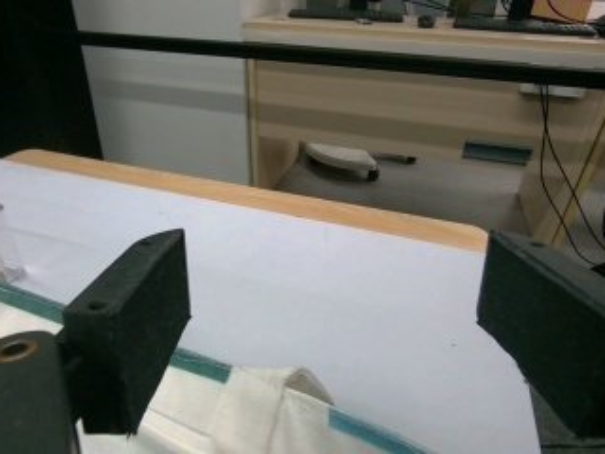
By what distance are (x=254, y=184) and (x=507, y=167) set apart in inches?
37.22

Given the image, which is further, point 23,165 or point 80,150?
point 80,150

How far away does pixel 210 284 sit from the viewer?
15.84 inches

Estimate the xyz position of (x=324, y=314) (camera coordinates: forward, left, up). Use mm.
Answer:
(371, -20, -79)

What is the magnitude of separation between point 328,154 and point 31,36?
1234mm

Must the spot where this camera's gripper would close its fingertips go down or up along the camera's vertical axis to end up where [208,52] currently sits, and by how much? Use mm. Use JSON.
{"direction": "up", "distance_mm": 511}

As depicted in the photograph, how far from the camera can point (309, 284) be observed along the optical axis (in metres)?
0.41

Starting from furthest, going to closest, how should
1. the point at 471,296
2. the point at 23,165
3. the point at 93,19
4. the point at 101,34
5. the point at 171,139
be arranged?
the point at 171,139, the point at 93,19, the point at 101,34, the point at 23,165, the point at 471,296

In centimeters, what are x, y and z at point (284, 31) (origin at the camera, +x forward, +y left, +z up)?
(133.2, 5.9, 63.6)

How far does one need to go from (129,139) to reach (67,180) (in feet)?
4.05

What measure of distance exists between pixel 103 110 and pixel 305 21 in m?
0.92

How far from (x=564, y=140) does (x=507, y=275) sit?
1.45 m

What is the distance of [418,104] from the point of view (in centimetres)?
136.8

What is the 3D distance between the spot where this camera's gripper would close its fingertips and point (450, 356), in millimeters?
269

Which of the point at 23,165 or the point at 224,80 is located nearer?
the point at 23,165

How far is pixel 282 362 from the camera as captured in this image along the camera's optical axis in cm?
32.5

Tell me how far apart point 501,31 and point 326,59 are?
568 mm

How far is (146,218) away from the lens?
50.6cm

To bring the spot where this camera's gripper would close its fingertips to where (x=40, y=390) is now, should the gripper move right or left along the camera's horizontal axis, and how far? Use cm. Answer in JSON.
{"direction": "left", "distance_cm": 4.1}

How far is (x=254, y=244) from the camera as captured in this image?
46.4cm

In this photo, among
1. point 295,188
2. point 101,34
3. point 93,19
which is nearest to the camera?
point 101,34

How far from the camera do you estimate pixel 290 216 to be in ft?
1.70

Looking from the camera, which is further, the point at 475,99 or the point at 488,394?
the point at 475,99

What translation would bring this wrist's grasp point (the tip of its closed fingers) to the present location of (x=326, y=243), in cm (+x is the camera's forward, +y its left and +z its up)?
(35.8, -1.9, -1.2)

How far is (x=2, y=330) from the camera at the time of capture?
0.657 ft

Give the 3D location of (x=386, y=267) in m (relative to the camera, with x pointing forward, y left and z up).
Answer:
(0.435, -0.089, -0.043)

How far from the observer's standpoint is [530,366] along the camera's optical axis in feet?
0.27
